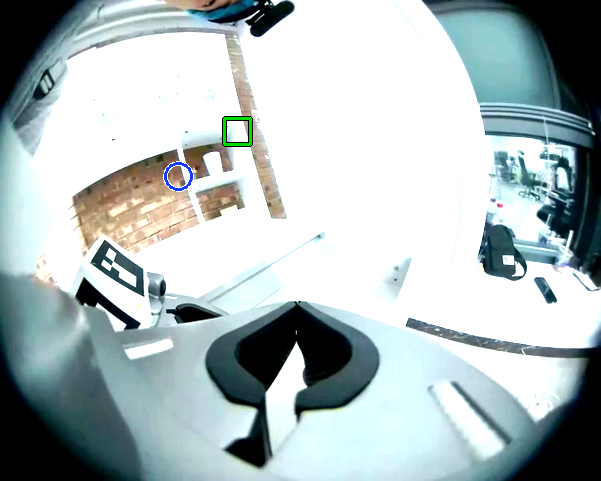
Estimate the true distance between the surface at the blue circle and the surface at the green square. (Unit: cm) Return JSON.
{"result_cm": 42}

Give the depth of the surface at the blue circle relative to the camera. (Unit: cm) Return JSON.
{"result_cm": 61}

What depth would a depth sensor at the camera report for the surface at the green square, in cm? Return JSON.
{"result_cm": 54}

